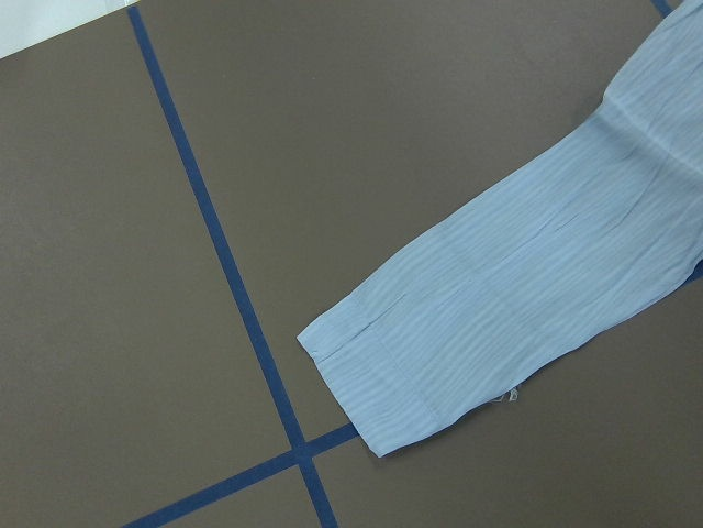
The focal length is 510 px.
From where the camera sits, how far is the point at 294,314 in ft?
1.192

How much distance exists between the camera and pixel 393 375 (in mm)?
346

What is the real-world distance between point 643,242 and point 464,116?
0.158 m

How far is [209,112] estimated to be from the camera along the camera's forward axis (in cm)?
40.7

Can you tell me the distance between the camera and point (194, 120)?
406mm

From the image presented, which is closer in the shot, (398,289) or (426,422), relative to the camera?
(426,422)

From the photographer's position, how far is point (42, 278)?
38.1cm

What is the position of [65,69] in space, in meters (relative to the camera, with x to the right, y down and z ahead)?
(-0.240, -0.165, 0.425)

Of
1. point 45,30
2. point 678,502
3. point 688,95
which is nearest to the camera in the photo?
point 678,502

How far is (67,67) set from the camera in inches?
16.77

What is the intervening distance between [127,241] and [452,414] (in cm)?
26.5

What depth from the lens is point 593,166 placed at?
1.234ft

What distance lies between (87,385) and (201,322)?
9.0 cm

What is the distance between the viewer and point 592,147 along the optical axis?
37.9cm

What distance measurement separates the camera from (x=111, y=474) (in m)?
0.344

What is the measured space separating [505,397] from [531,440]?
0.101 ft

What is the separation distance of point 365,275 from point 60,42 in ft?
1.085

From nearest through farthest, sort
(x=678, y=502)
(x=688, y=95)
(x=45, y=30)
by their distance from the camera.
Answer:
(x=678, y=502) < (x=688, y=95) < (x=45, y=30)

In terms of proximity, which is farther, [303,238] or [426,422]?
[303,238]

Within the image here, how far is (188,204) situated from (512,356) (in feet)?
0.853

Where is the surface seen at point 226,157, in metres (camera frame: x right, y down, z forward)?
(-0.097, -0.085, 0.397)

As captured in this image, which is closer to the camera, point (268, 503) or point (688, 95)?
point (268, 503)

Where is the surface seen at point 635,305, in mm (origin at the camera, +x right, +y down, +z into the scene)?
(194, 26, 350)
